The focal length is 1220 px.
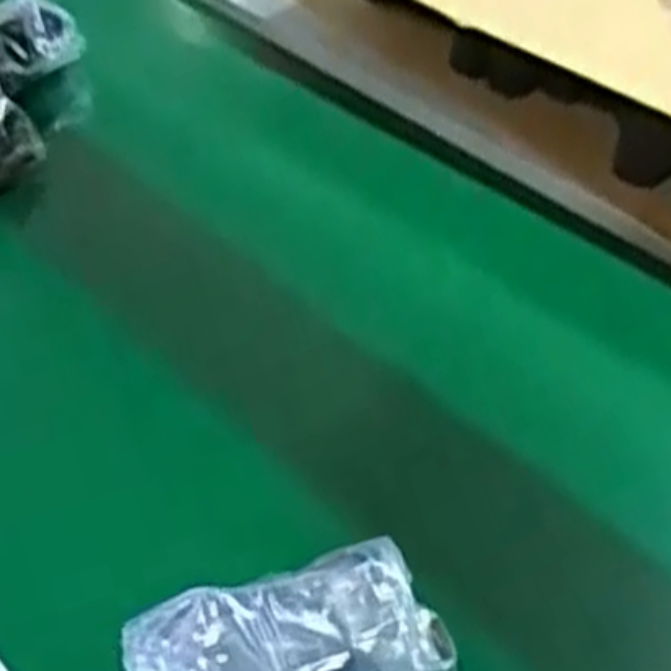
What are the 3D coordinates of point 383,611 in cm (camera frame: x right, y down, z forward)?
(1.8, 10.5, 45.6)

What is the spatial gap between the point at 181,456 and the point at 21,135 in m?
0.250

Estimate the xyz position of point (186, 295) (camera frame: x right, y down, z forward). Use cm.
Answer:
(-9.8, -2.5, 80.5)

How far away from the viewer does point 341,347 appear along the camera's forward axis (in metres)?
0.842

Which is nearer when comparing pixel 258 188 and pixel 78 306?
pixel 78 306

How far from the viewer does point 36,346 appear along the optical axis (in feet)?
2.673

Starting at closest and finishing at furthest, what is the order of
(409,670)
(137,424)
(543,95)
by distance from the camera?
1. (409,670)
2. (543,95)
3. (137,424)

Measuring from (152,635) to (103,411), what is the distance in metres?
0.408

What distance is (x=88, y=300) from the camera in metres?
0.793

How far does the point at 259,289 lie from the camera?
0.833 meters

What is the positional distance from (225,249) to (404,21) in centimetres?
19.5

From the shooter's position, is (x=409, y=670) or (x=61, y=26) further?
(x=61, y=26)

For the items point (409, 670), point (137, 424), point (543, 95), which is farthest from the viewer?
point (137, 424)

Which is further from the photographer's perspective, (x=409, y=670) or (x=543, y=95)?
(x=543, y=95)

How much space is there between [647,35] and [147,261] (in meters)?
0.323

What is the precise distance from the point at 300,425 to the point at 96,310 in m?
0.166

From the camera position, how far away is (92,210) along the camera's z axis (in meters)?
0.759

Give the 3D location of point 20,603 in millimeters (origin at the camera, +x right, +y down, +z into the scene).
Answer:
(-238, 201, 891)

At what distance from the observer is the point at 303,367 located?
2.774 feet

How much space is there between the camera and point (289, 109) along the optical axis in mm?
885

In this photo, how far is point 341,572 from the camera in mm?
468

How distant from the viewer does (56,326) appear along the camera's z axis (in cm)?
80.3

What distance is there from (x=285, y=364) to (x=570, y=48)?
278 mm
